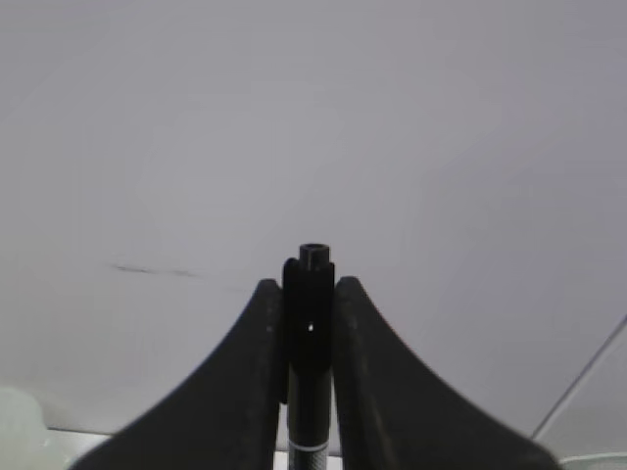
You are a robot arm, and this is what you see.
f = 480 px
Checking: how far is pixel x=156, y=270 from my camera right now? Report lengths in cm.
25.1 centimeters.

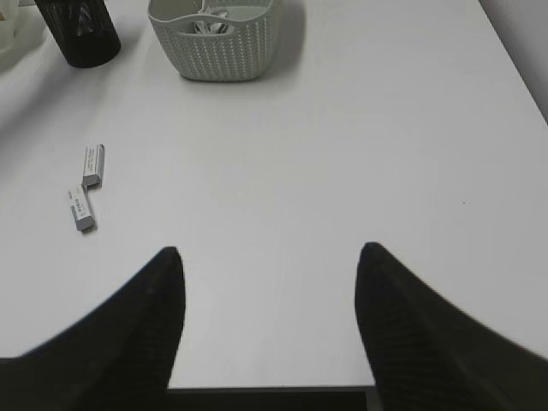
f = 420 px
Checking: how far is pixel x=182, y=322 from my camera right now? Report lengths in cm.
12.0 centimeters.

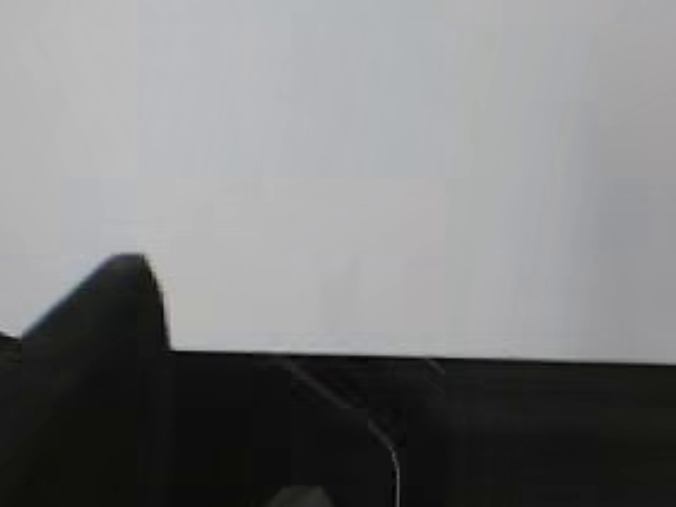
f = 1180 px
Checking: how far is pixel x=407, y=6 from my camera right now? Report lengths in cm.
30.7 centimeters.

